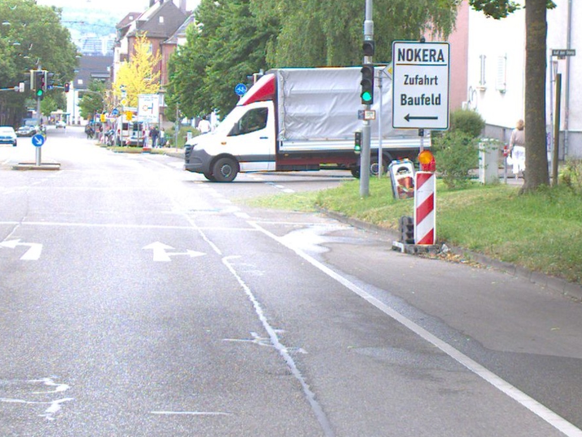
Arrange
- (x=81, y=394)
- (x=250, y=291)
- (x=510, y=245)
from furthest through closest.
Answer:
(x=510, y=245), (x=250, y=291), (x=81, y=394)

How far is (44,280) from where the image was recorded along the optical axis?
2506 centimetres

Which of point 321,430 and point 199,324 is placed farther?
point 199,324

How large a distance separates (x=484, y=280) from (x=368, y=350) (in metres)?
8.82

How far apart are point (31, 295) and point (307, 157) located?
40262mm

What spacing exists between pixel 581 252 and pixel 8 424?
14796 millimetres

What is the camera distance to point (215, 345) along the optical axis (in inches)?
687

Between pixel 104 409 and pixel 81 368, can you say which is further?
pixel 81 368

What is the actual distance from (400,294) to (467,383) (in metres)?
8.70

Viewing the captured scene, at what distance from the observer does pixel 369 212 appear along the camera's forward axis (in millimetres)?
45193

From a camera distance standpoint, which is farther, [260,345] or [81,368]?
[260,345]

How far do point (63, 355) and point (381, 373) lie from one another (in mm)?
2523

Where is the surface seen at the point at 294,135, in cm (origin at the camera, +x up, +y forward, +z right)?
(231, 6299, 9)

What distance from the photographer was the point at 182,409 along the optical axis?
43.8ft

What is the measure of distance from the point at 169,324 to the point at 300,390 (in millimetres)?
5338

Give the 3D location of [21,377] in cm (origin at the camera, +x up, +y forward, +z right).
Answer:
(-105, 1494, -180)

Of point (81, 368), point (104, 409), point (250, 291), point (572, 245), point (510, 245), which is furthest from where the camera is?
point (510, 245)

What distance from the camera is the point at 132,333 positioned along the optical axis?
18.6m

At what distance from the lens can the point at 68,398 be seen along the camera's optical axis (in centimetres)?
1368

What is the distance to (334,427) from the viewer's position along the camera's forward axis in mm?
12471

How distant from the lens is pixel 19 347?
56.2ft

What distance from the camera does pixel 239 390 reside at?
1426cm

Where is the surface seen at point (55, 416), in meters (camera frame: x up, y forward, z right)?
(-1.12, 12.83, -1.35)
